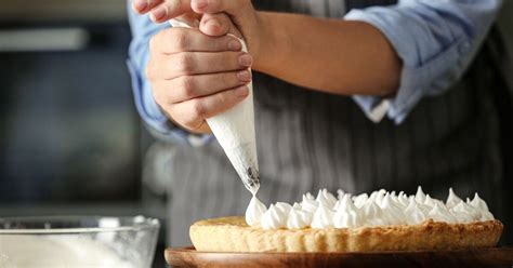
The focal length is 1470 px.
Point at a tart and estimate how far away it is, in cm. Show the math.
Location: (354, 224)
Endpoints: (189, 230), (499, 222)
Size in the image = √((499 - 189)² + (230 - 222)²) = 310 px
Actual size ≈ 24.7 cm
Depth = focal length · actual size / size in the image = 1470 · 24.7 / 310 = 117.1 cm
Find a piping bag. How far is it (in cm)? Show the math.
Location: (237, 131)
Endpoints: (196, 21), (254, 193)
Size in the image = √((254 - 196)² + (193 - 21)²) = 182 px
Actual size ≈ 15.7 cm
Depth = focal length · actual size / size in the image = 1470 · 15.7 / 182 = 126.8 cm
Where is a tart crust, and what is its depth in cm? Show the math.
Location: (343, 238)
Endpoints: (192, 238), (499, 236)
Size in the image = √((499 - 192)² + (238 - 236)²) = 307 px
Actual size ≈ 23.7 cm
Depth = focal length · actual size / size in the image = 1470 · 23.7 / 307 = 113.5 cm
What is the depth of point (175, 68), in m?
1.34
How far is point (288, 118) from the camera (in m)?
1.88
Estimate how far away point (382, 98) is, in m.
1.77
